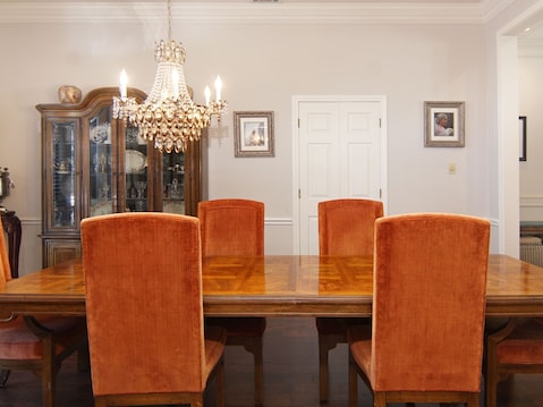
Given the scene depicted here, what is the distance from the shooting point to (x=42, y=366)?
1727 millimetres

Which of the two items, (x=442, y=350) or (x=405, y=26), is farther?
(x=405, y=26)

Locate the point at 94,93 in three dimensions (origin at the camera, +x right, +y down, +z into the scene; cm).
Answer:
(-157, -97, 377)

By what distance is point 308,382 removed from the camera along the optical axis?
7.57 ft

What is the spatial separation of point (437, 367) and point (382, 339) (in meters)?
0.21

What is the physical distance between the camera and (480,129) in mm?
4185

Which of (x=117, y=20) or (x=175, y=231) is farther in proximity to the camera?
(x=117, y=20)

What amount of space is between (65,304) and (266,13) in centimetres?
343

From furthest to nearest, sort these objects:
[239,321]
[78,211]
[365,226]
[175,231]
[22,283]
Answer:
1. [78,211]
2. [365,226]
3. [239,321]
4. [22,283]
5. [175,231]

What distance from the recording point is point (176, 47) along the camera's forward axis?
2768mm

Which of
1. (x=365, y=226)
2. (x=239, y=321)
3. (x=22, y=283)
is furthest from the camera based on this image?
(x=365, y=226)

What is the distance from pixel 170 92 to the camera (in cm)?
272

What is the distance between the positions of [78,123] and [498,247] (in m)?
4.00

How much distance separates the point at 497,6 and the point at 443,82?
2.50 feet

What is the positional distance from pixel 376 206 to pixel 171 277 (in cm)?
152

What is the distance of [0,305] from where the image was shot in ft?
5.18

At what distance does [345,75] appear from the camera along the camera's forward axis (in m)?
4.17

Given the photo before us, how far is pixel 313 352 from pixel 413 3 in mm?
3328

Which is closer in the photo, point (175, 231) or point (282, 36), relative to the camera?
point (175, 231)

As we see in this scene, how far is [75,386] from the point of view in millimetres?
2293

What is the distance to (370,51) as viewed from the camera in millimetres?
4171

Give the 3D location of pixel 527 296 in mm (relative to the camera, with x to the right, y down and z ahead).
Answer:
(911, 331, 1506)

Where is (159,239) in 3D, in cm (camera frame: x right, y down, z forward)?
(-36, 12, 136)
